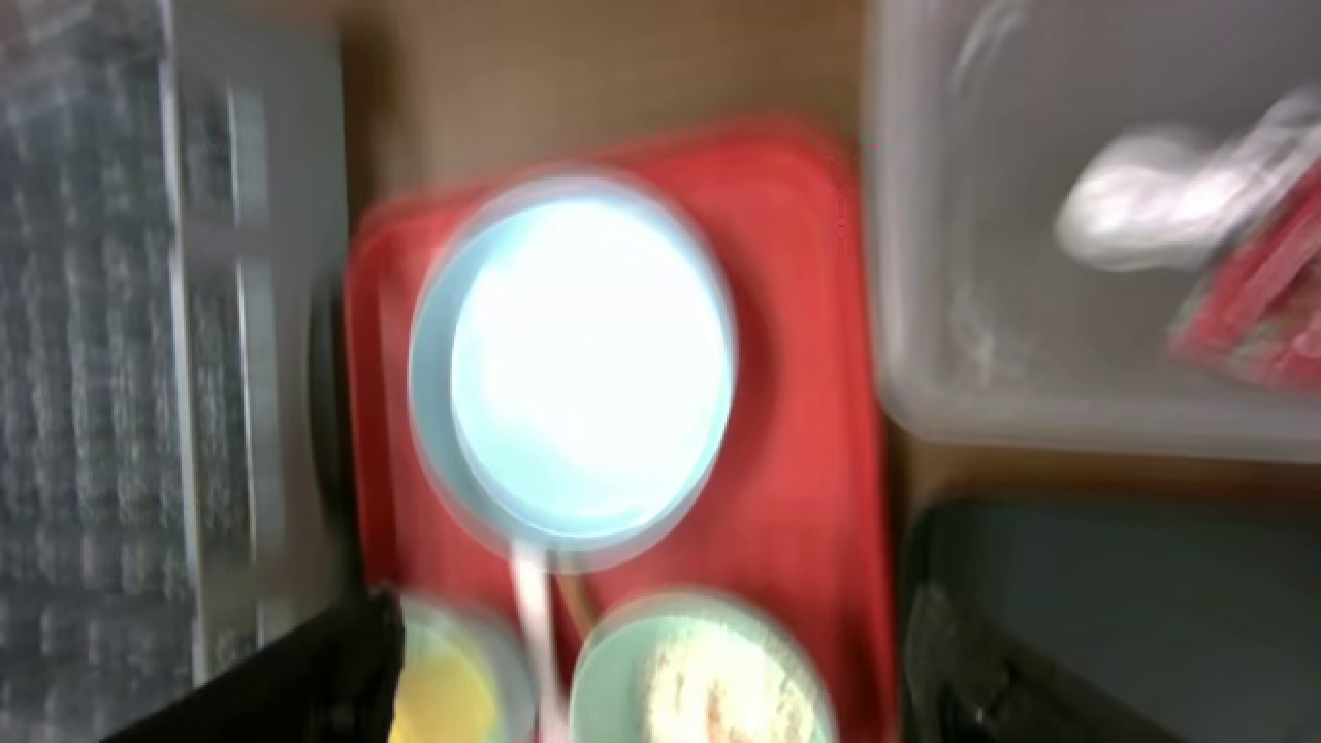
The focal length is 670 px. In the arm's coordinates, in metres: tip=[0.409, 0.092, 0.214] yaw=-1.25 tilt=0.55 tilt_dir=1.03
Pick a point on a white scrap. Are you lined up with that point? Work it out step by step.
White scrap: pixel (1146, 199)
Going straight down, the gripper lands at: (840, 440)
Gap right in the picture ~ 0.107 m
Gap up in the picture ~ 0.093 m
Picture right, in the arm's axes = (cos(yaw), sin(yaw)) = (cos(-1.25), sin(-1.25)) = (0.315, -0.949)
Picture up, in the arm's axes = (-sin(yaw), cos(yaw)) = (0.949, 0.315)
Move = gap right * picture right + gap up * picture up = 0.107 * (0.315, -0.949) + 0.093 * (0.949, 0.315) = (0.122, -0.072) m
Goal = tip + move = (0.409, 0.092) + (0.122, -0.072) = (0.531, 0.020) m
Distance to move = sqrt(0.122**2 + (-0.072)**2) = 0.142 m
Lined up (within 0.02 m)? 0.142 >= 0.02, so no
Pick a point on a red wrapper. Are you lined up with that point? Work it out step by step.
Red wrapper: pixel (1247, 308)
Going straight down, the gripper lands at: (840, 440)
Gap right in the picture ~ 0.142 m
Gap up in the picture ~ 0.055 m
Picture right, in the arm's axes = (cos(yaw), sin(yaw)) = (cos(-1.25), sin(-1.25)) = (0.315, -0.949)
Picture up, in the arm's axes = (-sin(yaw), cos(yaw)) = (0.949, 0.315)
Move = gap right * picture right + gap up * picture up = 0.142 * (0.315, -0.949) + 0.055 * (0.949, 0.315) = (0.097, -0.117) m
Goal = tip + move = (0.409, 0.092) + (0.097, -0.117) = (0.506, -0.025) m
Distance to move = sqrt(0.097**2 + (-0.117)**2) = 0.152 m
Lined up (within 0.02 m)? 0.152 >= 0.02, so no
